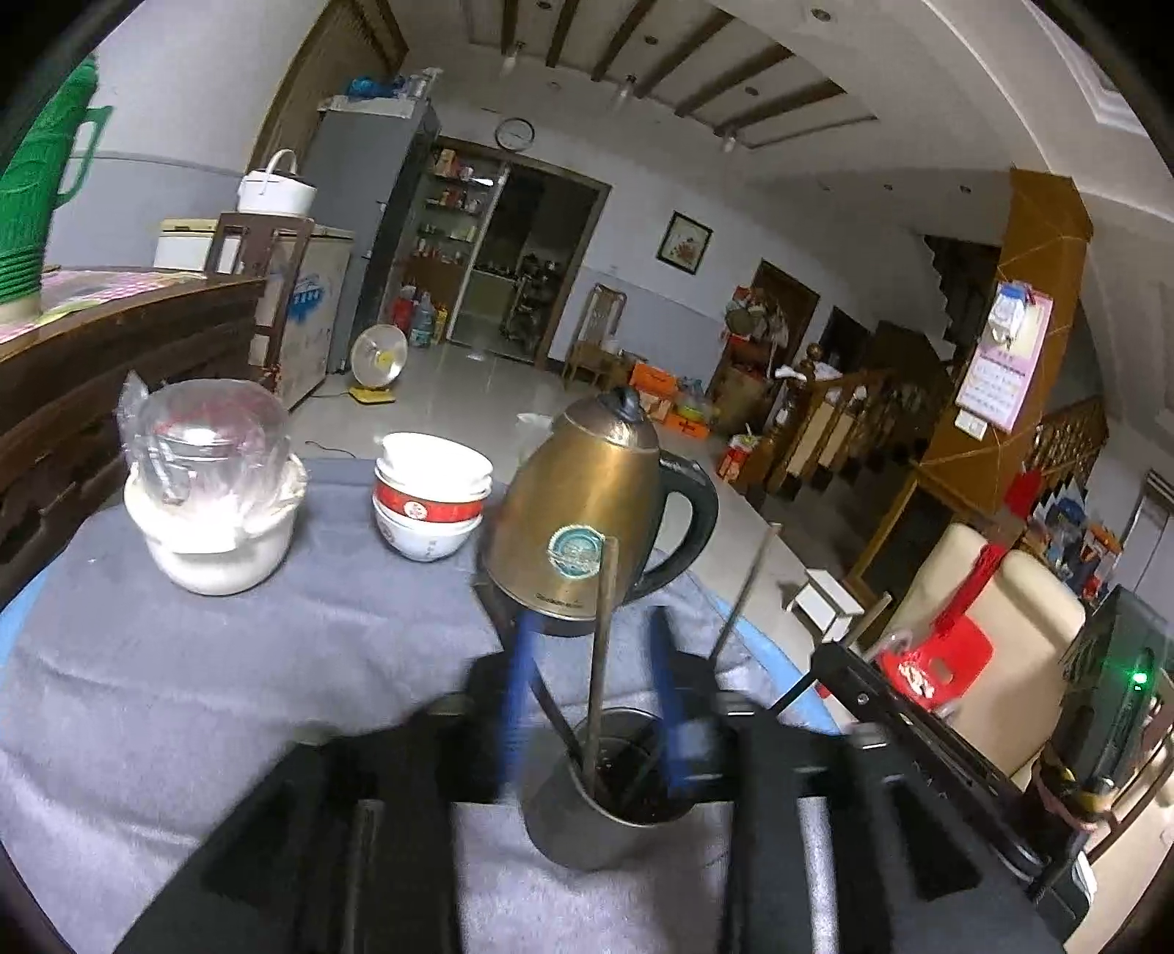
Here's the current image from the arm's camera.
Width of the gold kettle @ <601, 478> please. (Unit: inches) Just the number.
7.9
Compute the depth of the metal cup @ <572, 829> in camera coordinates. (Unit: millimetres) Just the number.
203
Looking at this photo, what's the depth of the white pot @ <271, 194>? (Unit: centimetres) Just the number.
99.0
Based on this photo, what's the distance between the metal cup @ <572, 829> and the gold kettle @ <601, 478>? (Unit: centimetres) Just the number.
26.6
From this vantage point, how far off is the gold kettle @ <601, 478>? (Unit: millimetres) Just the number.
376
